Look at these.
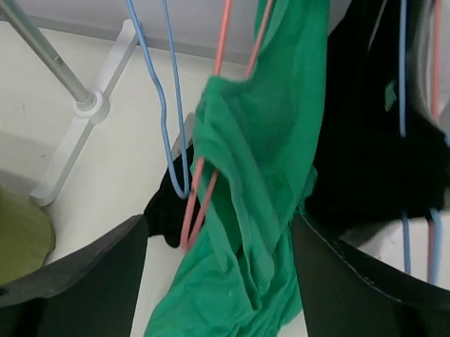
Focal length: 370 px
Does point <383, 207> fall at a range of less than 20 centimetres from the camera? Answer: no
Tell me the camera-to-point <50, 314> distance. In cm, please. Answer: 6.7 centimetres
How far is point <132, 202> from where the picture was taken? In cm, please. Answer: 57.1 centimetres
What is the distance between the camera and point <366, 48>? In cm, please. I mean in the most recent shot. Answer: 36.0 centimetres
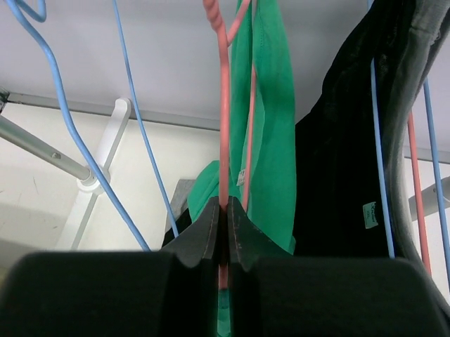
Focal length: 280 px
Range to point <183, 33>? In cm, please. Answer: 38.3 centimetres
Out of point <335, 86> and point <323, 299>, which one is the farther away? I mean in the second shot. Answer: point <335, 86>
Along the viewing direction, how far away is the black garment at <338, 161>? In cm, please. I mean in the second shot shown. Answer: 28.5 centimetres
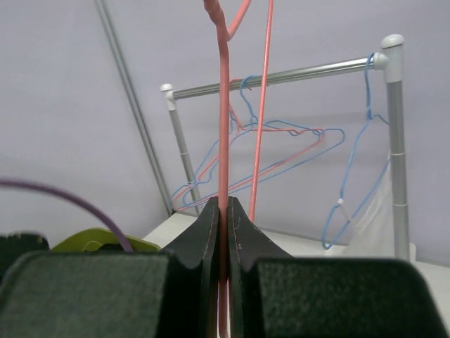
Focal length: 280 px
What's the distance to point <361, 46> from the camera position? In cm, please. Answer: 57.1 centimetres
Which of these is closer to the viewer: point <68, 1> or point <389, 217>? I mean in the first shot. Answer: point <389, 217>
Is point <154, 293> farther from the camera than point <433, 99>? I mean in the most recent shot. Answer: no
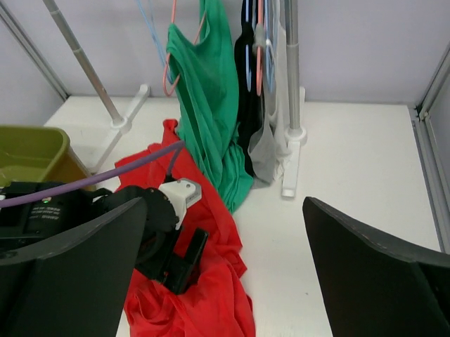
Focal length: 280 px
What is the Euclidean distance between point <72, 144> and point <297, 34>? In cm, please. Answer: 70.2 centimetres
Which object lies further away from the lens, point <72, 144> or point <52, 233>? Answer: point <72, 144>
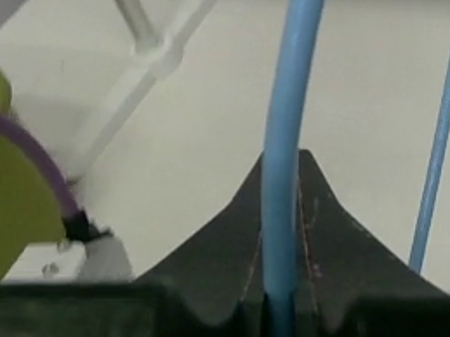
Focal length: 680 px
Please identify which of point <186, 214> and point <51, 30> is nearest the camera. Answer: point <186, 214>
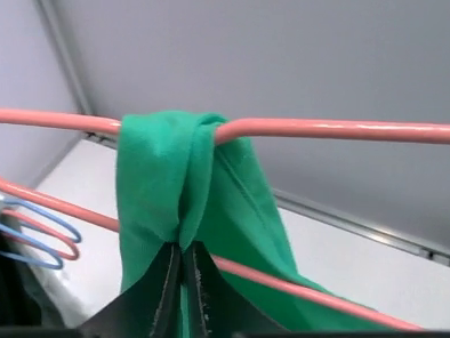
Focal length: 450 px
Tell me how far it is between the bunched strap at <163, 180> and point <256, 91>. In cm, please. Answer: 53.9 centimetres
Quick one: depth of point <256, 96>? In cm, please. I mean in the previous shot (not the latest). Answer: 70.6 centimetres
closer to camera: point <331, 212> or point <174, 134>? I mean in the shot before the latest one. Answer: point <331, 212>
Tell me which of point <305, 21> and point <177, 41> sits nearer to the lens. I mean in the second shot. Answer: point <305, 21>
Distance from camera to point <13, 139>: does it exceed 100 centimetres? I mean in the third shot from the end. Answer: no
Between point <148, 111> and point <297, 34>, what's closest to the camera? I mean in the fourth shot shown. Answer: point <297, 34>
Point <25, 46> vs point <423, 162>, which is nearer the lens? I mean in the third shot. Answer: point <423, 162>
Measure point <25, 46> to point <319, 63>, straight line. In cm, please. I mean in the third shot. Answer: 77.6 centimetres
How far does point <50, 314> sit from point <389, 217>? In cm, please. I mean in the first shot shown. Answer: 23.3 centimetres
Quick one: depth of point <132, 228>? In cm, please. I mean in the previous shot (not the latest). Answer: 65.0 centimetres
